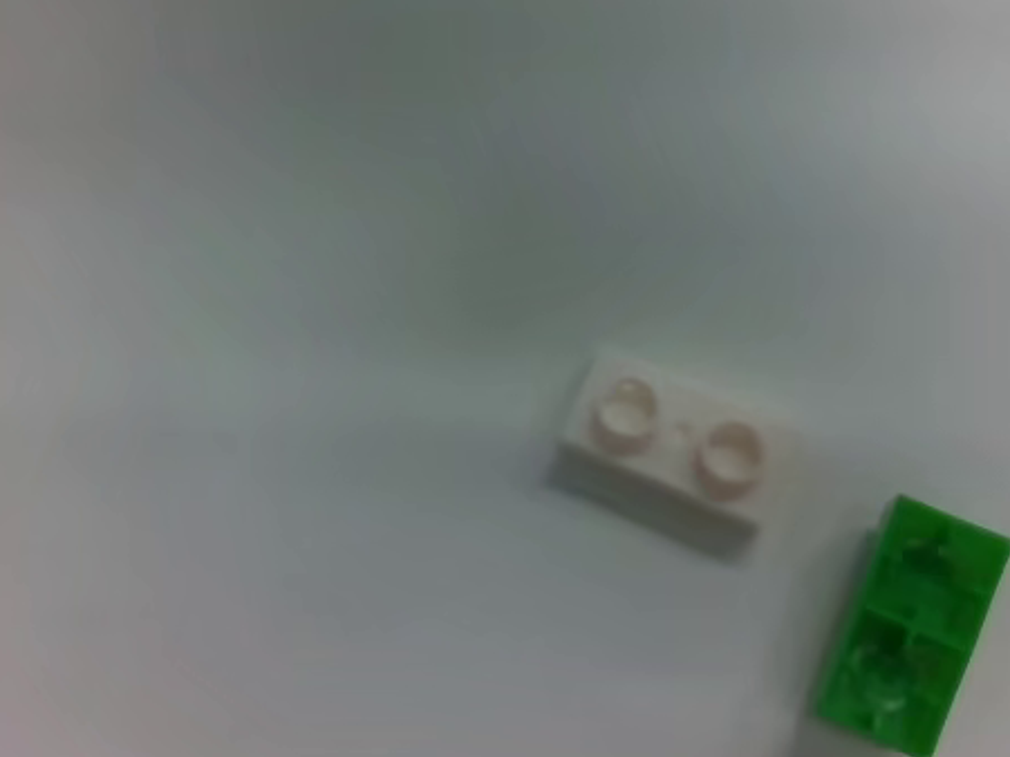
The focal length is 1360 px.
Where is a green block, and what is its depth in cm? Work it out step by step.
Location: (912, 625)
Edge pixels: (868, 737), (955, 518)
Size in the image = √((955 − 868)² + (737 − 518)²) = 236 px
Actual size ≈ 3.2 cm
Distance from the camera = focal length × actual size / size in the image = 1360 × 3.2 / 236 = 18.4 cm
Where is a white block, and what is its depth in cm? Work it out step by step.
Location: (713, 455)
Edge pixels: (579, 398), (785, 492)
Size in the image = √((785 − 579)² + (492 − 398)²) = 226 px
Actual size ≈ 3.2 cm
Distance from the camera = focal length × actual size / size in the image = 1360 × 3.2 / 226 = 19.3 cm
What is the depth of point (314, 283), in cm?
21.7
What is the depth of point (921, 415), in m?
0.20
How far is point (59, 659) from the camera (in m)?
0.21
